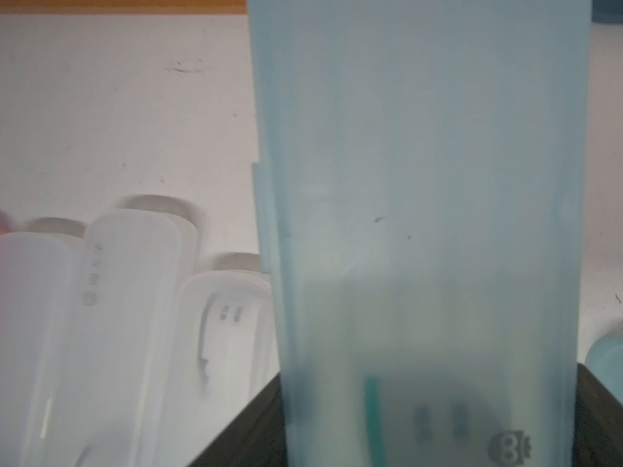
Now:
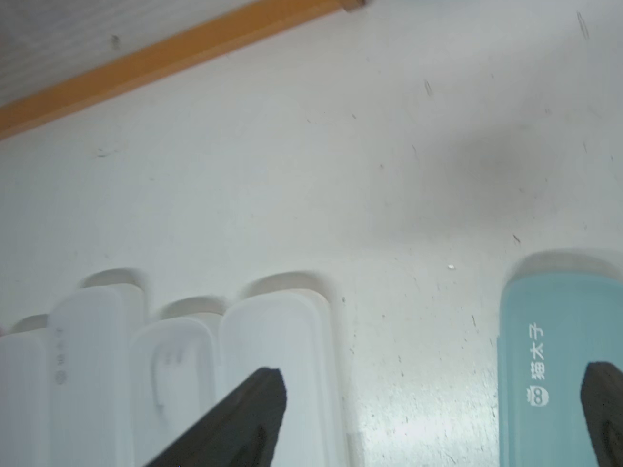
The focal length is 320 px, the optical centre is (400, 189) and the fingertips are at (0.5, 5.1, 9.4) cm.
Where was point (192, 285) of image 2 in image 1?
[261, 242]
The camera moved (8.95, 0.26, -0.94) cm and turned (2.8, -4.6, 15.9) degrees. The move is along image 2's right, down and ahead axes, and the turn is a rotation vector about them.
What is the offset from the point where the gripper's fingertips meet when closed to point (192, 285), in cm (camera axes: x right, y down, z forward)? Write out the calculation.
Match in image 1: (261, 242)
Lens distortion: small
Corrected for the turn = (261, 242) rotated by (-2.8, 4.6, -15.9) degrees = (310, 288)
Parallax in x = 310 - 192 = 118 px
Pixels from centre = 310 - 400 = -90 px
Depth = (focal length * move right - pixels from centre * move ahead) / parallax = (320 * 8.95 - (-90) * (-0.94)) / 118 = (2864 - 84.6) / 118 = 2779.4 / 118 = 23.6 cm
Right of the camera ~ -15.5 cm
Down from the camera ~ 6.6 cm
Offset = (right, down, depth) - fingertips = (-15.5, 6.6, 23.6) - (0.5, 5.1, 9.4) = (-16.0, 1.5, 14.2) cm
Is that point where the fingertips would close? no
